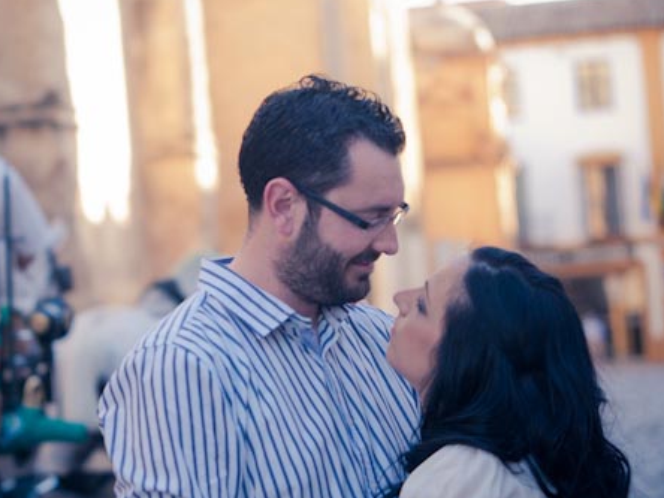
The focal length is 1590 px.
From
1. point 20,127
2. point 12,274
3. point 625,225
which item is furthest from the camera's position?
point 625,225

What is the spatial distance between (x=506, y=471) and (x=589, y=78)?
5248 cm

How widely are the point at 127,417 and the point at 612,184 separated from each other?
5173 cm

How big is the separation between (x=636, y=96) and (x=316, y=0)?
107 feet

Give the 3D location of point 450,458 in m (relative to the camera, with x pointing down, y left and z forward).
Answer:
(0.31, -0.17, 2.35)

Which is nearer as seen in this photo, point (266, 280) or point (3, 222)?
point (266, 280)

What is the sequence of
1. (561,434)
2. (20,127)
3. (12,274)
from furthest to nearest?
(20,127) → (12,274) → (561,434)

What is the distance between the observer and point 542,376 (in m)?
2.46

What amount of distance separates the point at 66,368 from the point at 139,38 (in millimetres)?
9452

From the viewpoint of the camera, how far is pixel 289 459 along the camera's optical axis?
242 cm

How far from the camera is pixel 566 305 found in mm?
2519

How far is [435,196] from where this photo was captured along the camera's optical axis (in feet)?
124

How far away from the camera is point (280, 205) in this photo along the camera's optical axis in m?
2.61

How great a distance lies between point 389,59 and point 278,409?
1044 inches

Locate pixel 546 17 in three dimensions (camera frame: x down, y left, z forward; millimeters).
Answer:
(-8039, -7411, 55821)

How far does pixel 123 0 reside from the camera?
17.3 metres

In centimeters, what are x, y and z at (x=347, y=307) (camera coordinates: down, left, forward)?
(10, -3, 286)

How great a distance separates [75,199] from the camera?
13973 mm

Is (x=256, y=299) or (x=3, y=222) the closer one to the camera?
(x=256, y=299)

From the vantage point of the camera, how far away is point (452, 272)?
8.38 feet

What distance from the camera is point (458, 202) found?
37.3 meters

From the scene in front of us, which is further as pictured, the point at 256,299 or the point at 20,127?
the point at 20,127

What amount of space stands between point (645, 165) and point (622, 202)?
1407mm
